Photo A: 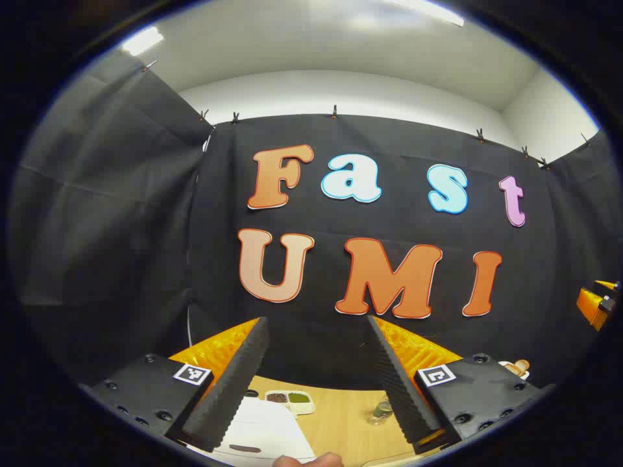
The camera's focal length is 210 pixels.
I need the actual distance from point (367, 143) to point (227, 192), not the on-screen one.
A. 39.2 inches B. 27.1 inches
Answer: B. 27.1 inches
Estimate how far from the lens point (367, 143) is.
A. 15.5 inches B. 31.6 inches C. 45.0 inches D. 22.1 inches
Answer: B. 31.6 inches
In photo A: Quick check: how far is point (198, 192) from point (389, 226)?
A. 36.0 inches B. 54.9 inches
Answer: A. 36.0 inches
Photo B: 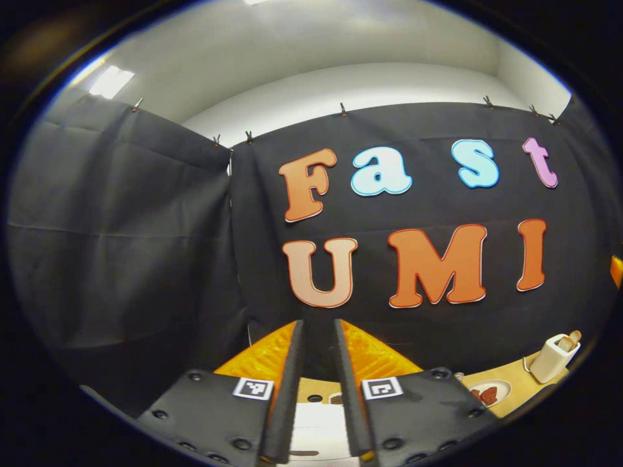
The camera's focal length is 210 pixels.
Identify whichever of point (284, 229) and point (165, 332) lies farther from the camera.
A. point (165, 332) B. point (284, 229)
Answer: B. point (284, 229)
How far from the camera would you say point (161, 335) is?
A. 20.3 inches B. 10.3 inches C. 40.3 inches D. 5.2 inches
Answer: A. 20.3 inches
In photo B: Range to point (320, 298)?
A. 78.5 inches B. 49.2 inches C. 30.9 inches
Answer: C. 30.9 inches
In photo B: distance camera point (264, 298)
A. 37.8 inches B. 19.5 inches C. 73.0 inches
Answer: A. 37.8 inches
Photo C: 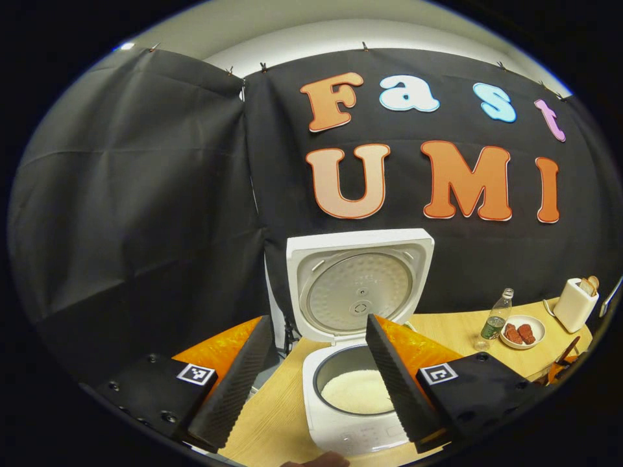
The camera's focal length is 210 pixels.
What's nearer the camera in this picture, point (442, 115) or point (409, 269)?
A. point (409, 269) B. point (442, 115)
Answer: A. point (409, 269)
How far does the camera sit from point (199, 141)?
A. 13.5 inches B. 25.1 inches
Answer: B. 25.1 inches
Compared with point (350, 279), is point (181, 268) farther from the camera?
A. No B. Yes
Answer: B. Yes
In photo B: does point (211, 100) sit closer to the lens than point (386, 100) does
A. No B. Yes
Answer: A. No
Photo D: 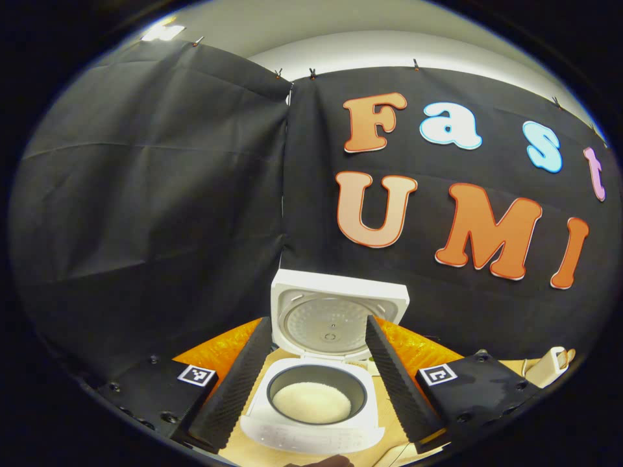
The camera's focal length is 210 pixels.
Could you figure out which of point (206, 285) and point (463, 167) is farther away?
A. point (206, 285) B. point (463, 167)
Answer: A. point (206, 285)
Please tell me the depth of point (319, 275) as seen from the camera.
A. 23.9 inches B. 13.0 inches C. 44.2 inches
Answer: B. 13.0 inches
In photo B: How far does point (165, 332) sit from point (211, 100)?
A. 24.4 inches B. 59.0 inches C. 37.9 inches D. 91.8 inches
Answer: D. 91.8 inches
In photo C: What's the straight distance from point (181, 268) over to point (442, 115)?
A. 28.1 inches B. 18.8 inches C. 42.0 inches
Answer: C. 42.0 inches
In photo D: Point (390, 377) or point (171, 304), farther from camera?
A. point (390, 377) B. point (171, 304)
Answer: B. point (171, 304)
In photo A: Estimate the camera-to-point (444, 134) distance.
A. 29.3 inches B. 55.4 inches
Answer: A. 29.3 inches
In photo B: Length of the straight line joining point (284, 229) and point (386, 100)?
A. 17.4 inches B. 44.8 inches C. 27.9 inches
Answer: B. 44.8 inches
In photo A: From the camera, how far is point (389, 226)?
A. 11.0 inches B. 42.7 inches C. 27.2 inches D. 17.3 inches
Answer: C. 27.2 inches
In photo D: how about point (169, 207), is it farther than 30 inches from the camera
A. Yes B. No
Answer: B. No
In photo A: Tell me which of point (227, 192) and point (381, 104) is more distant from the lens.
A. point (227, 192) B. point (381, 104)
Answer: B. point (381, 104)
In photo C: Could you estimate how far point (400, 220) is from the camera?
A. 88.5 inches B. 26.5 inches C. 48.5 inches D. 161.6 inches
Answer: B. 26.5 inches
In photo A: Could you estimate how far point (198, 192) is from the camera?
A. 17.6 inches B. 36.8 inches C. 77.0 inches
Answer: B. 36.8 inches
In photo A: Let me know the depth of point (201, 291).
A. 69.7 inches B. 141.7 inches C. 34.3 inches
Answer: C. 34.3 inches
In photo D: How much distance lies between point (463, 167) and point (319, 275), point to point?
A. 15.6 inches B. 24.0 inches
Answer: B. 24.0 inches
